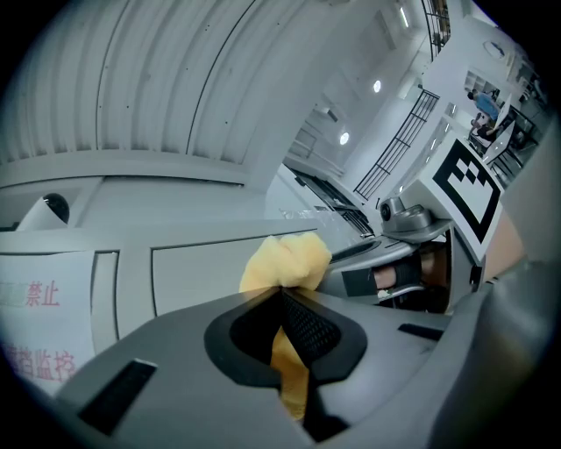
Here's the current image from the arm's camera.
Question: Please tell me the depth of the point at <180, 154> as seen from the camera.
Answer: 83.5 cm.

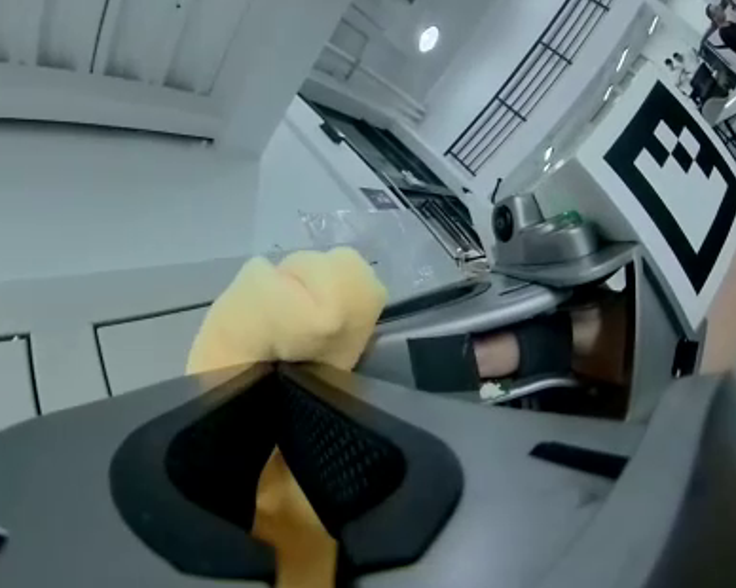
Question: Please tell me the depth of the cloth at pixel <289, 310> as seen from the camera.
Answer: 9.4 cm.

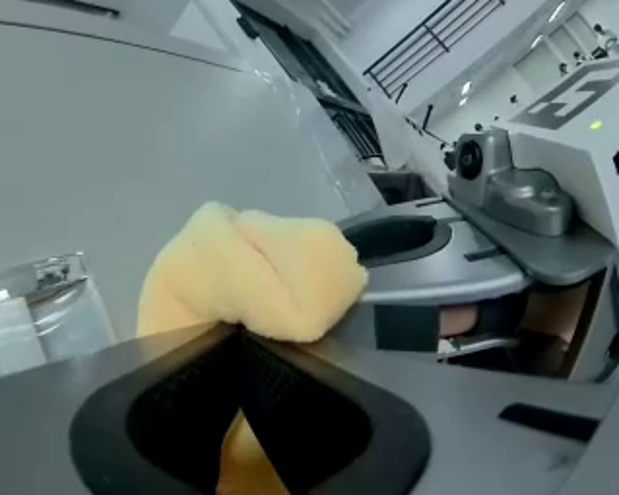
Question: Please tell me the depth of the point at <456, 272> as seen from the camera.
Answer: 10.0 cm.

